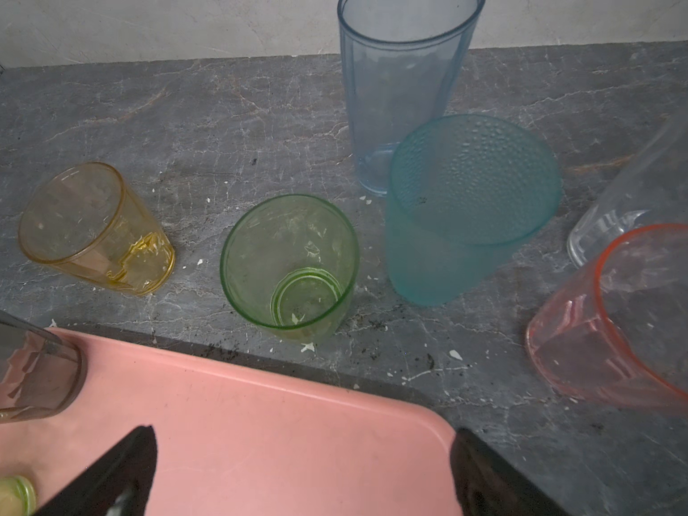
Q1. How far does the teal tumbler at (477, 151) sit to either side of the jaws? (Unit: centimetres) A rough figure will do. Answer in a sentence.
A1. The TCP must translate sideways to align with the teal tumbler at (477, 151), by 11cm to the right.

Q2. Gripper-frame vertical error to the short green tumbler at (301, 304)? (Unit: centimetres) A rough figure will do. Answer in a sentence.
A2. The TCP, moving up or down in the gripper's own frame to center on the short green tumbler at (301, 304), needs to go 5cm down.

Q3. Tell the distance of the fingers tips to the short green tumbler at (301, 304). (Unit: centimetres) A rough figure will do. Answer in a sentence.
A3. Measured from the fingertips, the short green tumbler at (301, 304) is 16cm away.

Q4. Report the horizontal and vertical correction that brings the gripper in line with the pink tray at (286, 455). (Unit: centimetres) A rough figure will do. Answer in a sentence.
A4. The in-plane displacement between the gripper axis and the pink tray amounts to 1cm to the left and 12cm down.

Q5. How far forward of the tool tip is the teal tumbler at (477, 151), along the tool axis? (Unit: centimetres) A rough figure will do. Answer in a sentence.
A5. The gripper's remaining advance to be level with the teal tumbler at (477, 151) is 12cm.

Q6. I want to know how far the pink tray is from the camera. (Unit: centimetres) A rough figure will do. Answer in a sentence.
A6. Looking through the camera, the pink tray is about 21cm away.

